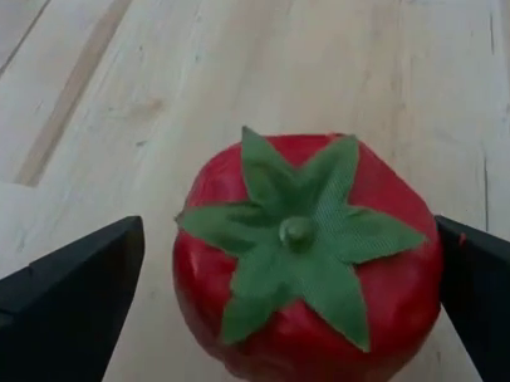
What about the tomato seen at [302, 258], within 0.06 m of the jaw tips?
Yes.
